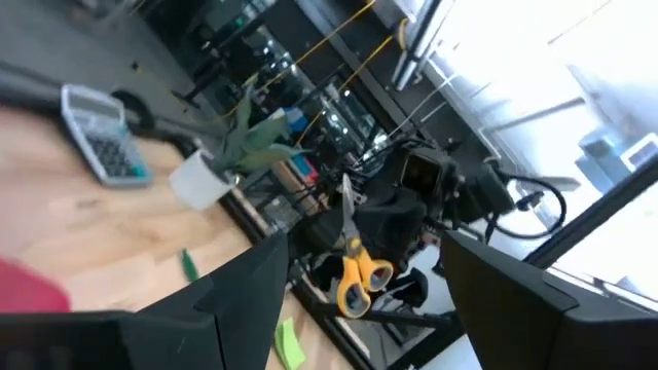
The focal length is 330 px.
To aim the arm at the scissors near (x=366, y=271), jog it 2.6 centimeters right and 15.2 centimeters down.
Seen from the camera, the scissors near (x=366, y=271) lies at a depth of 36.0 centimeters.
